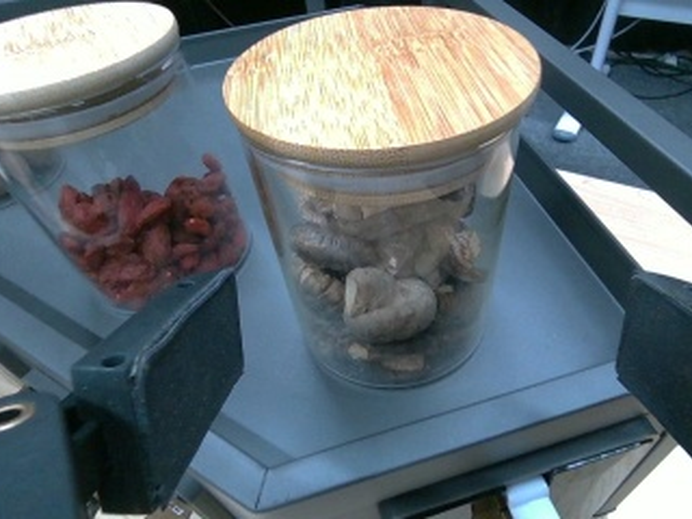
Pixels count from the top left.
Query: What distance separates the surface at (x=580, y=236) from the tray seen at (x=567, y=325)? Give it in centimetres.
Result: 3.7 cm.
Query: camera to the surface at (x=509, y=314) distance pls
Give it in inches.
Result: 6.2 in.
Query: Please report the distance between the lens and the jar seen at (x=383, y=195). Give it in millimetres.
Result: 91 mm.
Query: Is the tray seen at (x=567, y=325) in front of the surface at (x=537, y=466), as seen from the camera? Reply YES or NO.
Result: NO.
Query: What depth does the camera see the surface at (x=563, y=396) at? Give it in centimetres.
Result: 11.4 cm.
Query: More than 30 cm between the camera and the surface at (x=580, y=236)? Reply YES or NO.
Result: NO.
